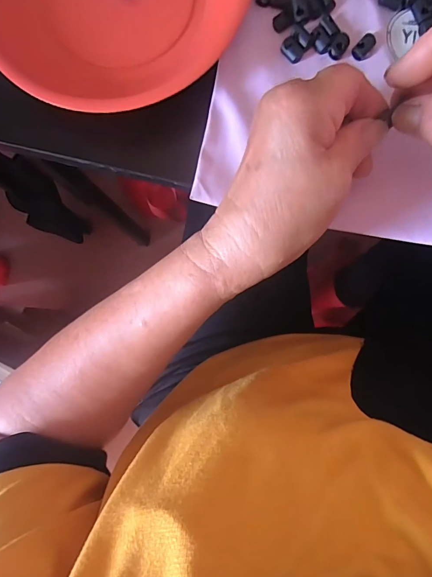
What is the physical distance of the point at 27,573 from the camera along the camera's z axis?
14.9 cm

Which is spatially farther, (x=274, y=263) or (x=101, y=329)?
(x=101, y=329)

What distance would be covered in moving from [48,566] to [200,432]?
0.087m

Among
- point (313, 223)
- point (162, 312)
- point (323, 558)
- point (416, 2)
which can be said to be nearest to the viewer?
point (323, 558)

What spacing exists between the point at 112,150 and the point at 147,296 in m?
0.140

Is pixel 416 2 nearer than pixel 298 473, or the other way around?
pixel 298 473

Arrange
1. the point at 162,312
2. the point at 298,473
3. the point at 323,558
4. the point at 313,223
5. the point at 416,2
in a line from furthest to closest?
the point at 416,2, the point at 162,312, the point at 313,223, the point at 298,473, the point at 323,558

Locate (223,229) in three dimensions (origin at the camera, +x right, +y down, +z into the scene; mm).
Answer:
(4, -31, 190)

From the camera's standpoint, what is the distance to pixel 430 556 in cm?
13.7

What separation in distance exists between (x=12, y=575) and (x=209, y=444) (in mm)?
99

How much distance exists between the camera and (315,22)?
0.260 metres

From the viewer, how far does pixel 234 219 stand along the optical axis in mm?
185

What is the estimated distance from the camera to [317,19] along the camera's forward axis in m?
0.259

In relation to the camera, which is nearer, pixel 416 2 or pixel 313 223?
pixel 313 223

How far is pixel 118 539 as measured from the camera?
0.480ft

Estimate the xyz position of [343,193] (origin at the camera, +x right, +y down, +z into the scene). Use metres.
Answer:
(0.064, -0.047, 0.177)

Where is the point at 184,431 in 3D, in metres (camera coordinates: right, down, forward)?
(-0.018, 0.084, 0.203)

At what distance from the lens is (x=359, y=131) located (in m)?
0.202

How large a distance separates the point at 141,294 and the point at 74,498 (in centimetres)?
12.1

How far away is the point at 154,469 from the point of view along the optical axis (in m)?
0.178

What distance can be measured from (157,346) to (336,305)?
68.4cm

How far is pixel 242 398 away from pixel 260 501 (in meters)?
0.067

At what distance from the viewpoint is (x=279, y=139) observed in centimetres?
16.9
